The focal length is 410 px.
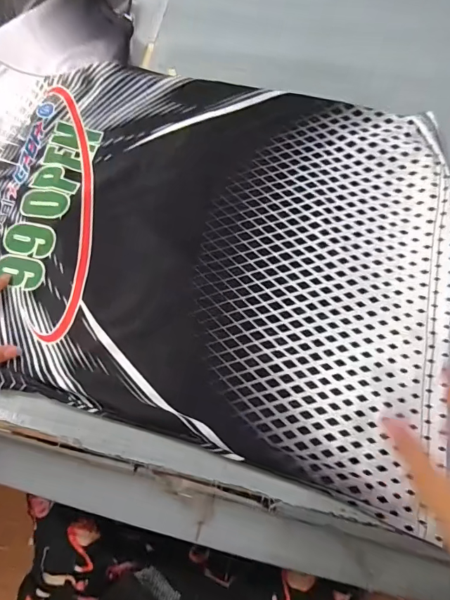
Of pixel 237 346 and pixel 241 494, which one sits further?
pixel 237 346

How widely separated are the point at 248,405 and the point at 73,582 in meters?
0.29

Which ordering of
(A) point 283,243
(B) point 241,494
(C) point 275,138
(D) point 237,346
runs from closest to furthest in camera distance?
(B) point 241,494
(D) point 237,346
(A) point 283,243
(C) point 275,138

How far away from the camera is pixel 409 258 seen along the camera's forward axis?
48.1cm

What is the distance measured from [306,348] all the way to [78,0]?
1.912 ft

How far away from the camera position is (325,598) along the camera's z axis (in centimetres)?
44.7

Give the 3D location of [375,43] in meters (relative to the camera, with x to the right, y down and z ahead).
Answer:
(0.217, -0.383, 0.664)

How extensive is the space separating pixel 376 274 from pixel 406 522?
243 mm

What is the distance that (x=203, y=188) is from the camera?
1.632ft

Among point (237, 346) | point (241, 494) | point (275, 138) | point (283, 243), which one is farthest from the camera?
point (275, 138)

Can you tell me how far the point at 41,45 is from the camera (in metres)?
0.55

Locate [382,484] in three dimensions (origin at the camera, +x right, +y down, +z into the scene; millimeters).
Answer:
(139, 169, 385)

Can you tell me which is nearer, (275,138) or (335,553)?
(335,553)

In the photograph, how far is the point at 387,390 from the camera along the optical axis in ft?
1.39

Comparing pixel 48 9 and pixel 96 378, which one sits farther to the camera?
pixel 48 9

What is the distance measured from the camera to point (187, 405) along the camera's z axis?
1.304 feet

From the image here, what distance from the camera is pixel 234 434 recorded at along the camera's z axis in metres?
0.39

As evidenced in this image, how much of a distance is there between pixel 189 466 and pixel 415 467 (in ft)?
0.68

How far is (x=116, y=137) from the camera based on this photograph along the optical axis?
1.727 ft

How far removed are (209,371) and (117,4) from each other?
0.55 metres

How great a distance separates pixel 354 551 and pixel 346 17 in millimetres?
731

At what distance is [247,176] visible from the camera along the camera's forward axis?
513 millimetres

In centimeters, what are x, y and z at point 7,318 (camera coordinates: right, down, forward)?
(-24.2, 2.2, 42.1)
